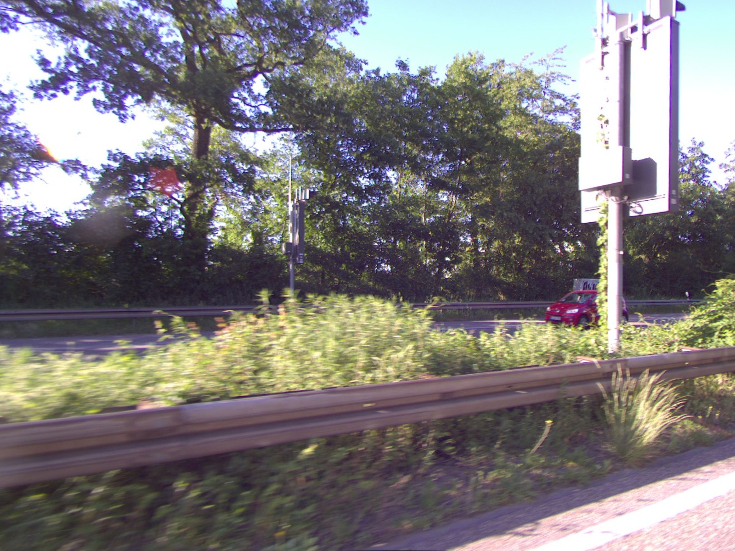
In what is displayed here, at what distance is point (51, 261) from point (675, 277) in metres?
38.0

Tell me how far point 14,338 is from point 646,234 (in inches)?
1417

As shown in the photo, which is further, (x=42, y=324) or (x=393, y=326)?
(x=42, y=324)

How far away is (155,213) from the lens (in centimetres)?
1808

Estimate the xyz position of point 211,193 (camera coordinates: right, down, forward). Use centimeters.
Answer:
(-685, -346, 2059)

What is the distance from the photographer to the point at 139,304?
15.7 meters

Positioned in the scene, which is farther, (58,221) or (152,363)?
(58,221)

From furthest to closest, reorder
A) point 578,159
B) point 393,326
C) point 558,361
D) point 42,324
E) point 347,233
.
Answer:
1. point 347,233
2. point 42,324
3. point 578,159
4. point 558,361
5. point 393,326

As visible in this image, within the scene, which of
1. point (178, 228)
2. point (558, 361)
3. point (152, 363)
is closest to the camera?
point (558, 361)

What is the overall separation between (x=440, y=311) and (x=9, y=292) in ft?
52.0

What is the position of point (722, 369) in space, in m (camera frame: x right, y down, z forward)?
(4.90, 1.25, 5.91)

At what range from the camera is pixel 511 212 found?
70.9 feet

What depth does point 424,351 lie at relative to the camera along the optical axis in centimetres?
388

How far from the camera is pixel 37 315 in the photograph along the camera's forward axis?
13929 millimetres

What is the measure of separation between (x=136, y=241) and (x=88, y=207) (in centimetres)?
190

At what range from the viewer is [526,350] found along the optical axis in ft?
15.7

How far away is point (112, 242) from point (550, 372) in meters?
17.6

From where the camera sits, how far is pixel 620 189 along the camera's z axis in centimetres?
586

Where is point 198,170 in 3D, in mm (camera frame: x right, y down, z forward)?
(-5947, -3567, 16486)

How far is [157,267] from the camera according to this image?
59.8 ft

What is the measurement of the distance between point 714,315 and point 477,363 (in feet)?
13.5

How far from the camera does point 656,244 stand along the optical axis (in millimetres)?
31665

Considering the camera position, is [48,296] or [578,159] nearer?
[578,159]
